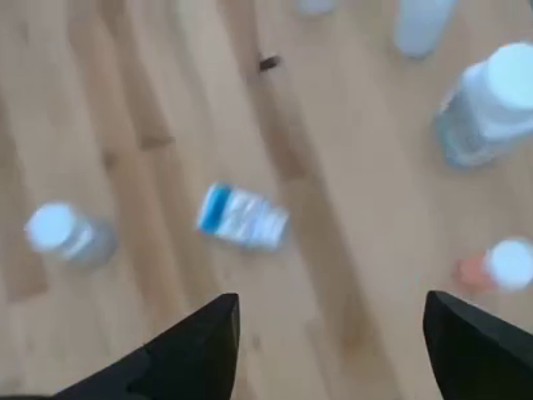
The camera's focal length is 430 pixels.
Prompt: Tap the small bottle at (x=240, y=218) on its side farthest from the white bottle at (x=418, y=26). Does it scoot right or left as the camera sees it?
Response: right

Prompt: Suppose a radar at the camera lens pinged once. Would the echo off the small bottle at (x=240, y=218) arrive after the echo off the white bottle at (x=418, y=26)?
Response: yes

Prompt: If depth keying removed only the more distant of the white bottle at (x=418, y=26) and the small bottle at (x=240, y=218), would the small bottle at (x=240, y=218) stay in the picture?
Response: no

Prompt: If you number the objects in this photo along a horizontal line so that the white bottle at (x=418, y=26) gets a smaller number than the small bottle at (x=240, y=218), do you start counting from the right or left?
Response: right

